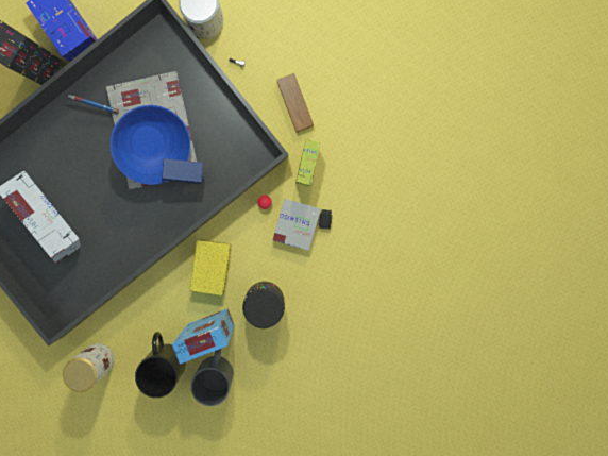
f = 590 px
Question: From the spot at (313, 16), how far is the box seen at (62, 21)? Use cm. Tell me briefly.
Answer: Somewhere around 49.1 cm.

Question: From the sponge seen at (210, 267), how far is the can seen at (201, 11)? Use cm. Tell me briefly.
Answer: Somewhere around 48.9 cm.

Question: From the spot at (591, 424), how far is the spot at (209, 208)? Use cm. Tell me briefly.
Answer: Somewhere around 90.4 cm.

